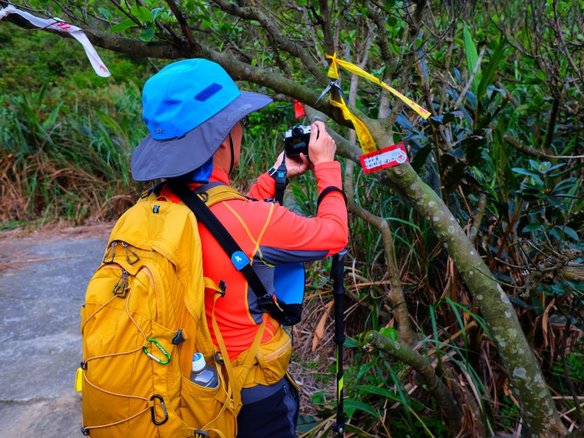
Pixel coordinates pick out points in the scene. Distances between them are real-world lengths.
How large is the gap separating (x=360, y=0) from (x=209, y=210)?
125 cm

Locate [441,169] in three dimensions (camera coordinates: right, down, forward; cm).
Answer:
(77, -25, 236)

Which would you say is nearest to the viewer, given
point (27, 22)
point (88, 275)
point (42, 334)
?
point (27, 22)

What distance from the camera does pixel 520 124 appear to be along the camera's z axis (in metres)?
3.38

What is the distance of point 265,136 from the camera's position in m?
6.50

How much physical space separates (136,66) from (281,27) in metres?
8.73

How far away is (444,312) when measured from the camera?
2.67 m

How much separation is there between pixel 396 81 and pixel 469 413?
1866 millimetres

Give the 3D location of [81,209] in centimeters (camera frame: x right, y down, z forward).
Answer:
(-278, -13, 616)

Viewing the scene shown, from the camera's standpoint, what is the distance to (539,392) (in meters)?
1.74

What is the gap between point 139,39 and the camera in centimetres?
189

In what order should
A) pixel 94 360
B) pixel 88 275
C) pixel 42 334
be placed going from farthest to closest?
1. pixel 88 275
2. pixel 42 334
3. pixel 94 360

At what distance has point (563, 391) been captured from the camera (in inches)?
96.7

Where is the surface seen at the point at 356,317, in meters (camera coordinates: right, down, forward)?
(0.43, 0.66, 3.06)

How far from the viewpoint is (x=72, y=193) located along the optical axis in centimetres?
613

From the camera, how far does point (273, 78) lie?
75.2 inches

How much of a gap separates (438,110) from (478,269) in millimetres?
1148

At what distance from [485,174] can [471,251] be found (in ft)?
4.12

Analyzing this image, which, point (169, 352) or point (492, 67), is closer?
point (169, 352)

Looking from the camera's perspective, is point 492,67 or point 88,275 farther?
point 88,275

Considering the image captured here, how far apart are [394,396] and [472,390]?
16.7 inches

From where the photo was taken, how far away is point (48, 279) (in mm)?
4344

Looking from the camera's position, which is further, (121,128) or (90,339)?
(121,128)
